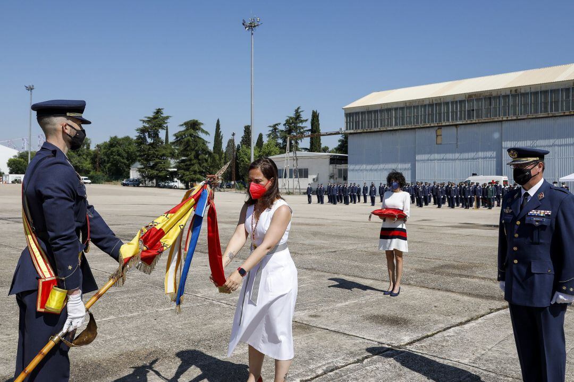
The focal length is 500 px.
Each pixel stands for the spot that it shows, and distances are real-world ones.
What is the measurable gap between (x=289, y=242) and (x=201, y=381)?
9316 millimetres

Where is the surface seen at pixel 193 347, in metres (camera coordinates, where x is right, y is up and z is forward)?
(-0.93, -1.56, 4.94)

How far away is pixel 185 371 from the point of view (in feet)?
14.2

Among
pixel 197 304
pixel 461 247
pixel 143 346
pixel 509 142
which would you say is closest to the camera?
pixel 143 346

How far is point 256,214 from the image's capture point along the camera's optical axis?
3930 mm

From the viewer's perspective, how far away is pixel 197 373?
4305mm

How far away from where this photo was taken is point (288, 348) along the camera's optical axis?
12.1ft

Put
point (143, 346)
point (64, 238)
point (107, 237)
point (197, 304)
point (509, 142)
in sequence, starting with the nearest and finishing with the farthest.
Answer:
point (64, 238), point (107, 237), point (143, 346), point (197, 304), point (509, 142)

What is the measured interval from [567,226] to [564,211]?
11 centimetres

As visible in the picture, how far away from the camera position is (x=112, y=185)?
79875 mm

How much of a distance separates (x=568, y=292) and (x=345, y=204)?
125 ft

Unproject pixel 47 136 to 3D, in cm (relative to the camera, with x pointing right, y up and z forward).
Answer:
(-147, 34, 305)

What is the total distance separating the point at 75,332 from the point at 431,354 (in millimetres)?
3372

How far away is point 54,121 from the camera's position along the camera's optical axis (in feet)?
9.96

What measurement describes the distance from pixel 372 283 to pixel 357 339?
3.00 metres

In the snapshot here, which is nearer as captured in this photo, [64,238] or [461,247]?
[64,238]

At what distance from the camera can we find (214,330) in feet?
18.1

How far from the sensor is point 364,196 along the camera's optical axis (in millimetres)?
43906

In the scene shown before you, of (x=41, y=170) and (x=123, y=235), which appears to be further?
(x=123, y=235)

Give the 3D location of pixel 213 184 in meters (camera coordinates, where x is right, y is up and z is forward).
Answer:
(-0.58, 0.05, 3.91)

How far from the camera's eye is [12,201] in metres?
35.3

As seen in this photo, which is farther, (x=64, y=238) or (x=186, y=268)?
(x=186, y=268)

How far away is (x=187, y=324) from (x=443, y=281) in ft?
15.1
